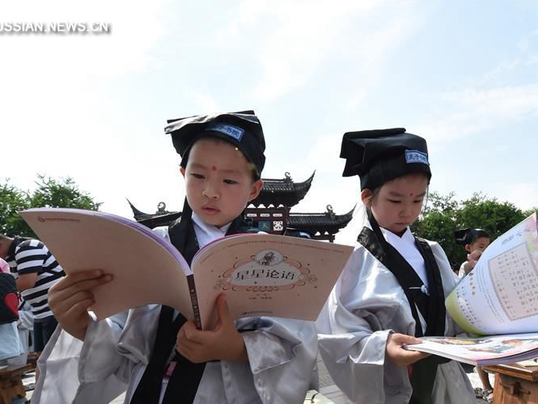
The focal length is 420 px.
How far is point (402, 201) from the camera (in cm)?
91.6
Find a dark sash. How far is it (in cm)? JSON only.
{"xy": [425, 310], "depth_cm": 87.2}
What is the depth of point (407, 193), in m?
0.908
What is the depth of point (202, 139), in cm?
77.6
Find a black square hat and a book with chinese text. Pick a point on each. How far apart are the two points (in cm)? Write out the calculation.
Black square hat: at (220, 129), depth ~ 76.6 cm
Book with chinese text: at (196, 281), depth ~ 58.4 cm
Gap across the image ~ 25.8 cm
Depth gap = 76.6 - 58.4 = 18.2 cm
Straight-line distance = sqrt(gap across the image**2 + depth gap**2) = sqrt(25.8**2 + 18.2**2) = 31.6 cm
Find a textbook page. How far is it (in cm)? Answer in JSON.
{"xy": [495, 347], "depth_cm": 60.9}
